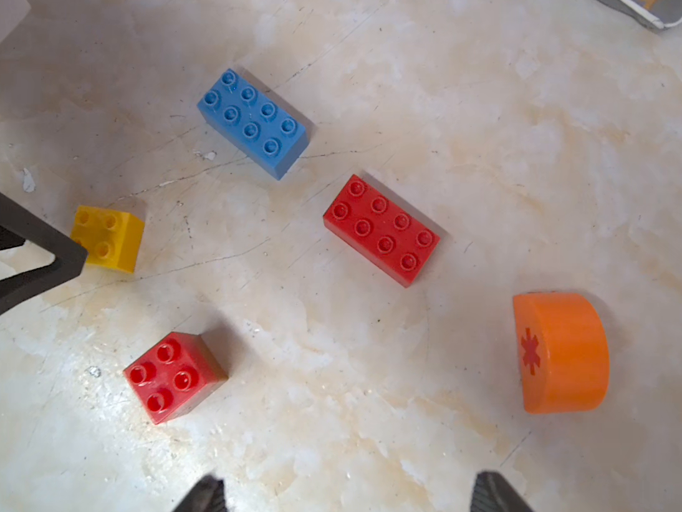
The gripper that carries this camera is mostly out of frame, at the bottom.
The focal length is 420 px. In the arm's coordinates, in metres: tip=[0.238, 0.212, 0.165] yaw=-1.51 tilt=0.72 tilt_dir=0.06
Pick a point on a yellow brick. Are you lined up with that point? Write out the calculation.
Yellow brick: at (105, 229)
Spot straight below the gripper: (345, 435)
Offset right in the image ≈ -0.144 m
Offset up in the image ≈ 0.109 m
Image right, in the arm's axes = (cos(yaw), sin(yaw)) = (cos(-1.51), sin(-1.51)) = (0.061, -0.998)
Image up, in the arm's axes = (-sin(yaw), cos(yaw)) = (0.998, 0.061)
Move = offset right × image right + offset up × image up = -0.144 × (0.061, -0.998) + 0.109 × (0.998, 0.061) = (0.100, 0.150) m
Target = tip + move = (0.238, 0.212) + (0.100, 0.150) = (0.338, 0.362) m
Distance to move = √(0.100² + 0.150²) = 0.180 m
Lined up (within 0.02 m)? 0.180 ≥ 0.02, so no
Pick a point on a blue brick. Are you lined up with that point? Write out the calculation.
Blue brick: at (247, 118)
Spot straight below the gripper: (345, 435)
Offset right in the image ≈ -0.062 m
Offset up in the image ≈ 0.176 m
Image right, in the arm's axes = (cos(yaw), sin(yaw)) = (cos(-1.51), sin(-1.51)) = (0.061, -0.998)
Image up, in the arm's axes = (-sin(yaw), cos(yaw)) = (0.998, 0.061)
Move = offset right × image right + offset up × image up = -0.062 × (0.061, -0.998) + 0.176 × (0.998, 0.061) = (0.172, 0.073) m
Target = tip + move = (0.238, 0.212) + (0.172, 0.073) = (0.410, 0.285) m
Distance to move = √(0.172² + 0.073²) = 0.187 m
Lined up (within 0.02 m)? 0.187 ≥ 0.02, so no
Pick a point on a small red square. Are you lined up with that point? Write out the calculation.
Small red square: at (176, 373)
Spot straight below the gripper: (345, 435)
Offset right in the image ≈ -0.085 m
Offset up in the image ≈ 0.031 m
Image right, in the arm's axes = (cos(yaw), sin(yaw)) = (cos(-1.51), sin(-1.51)) = (0.061, -0.998)
Image up, in the arm's axes = (-sin(yaw), cos(yaw)) = (0.998, 0.061)
Move = offset right × image right + offset up × image up = -0.085 × (0.061, -0.998) + 0.031 × (0.998, 0.061) = (0.026, 0.087) m
Target = tip + move = (0.238, 0.212) + (0.026, 0.087) = (0.264, 0.299) m
Distance to move = √(0.026² + 0.087²) = 0.091 m
Lined up (within 0.02 m)? 0.091 ≥ 0.02, so no
